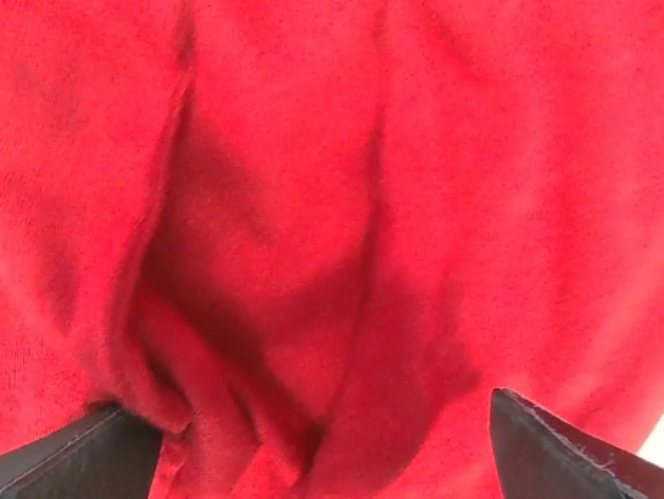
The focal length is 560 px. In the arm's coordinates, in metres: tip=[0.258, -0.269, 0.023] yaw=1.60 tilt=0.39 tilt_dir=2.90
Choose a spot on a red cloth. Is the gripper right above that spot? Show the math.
Red cloth: pixel (286, 206)
Where the gripper would land: (323, 391)
Error right in the picture ≈ -0.007 m
Error up in the picture ≈ 0.052 m
Picture right, in the arm's axes = (cos(yaw), sin(yaw)) = (cos(1.60), sin(1.60)) = (-0.029, 1.000)
Picture up, in the arm's axes = (-sin(yaw), cos(yaw)) = (-1.000, -0.029)
Move = error right × picture right + error up × picture up = -0.007 × (-0.029, 1.000) + 0.052 × (-1.000, -0.029) = (-0.052, -0.009) m
Target = tip + move = (0.258, -0.269) + (-0.052, -0.009) = (0.206, -0.278) m
Length of the move = √((-0.052)² + (-0.009)²) = 0.053 m
Lined up (within 0.02 m)? 0.053 ≥ 0.02, so no
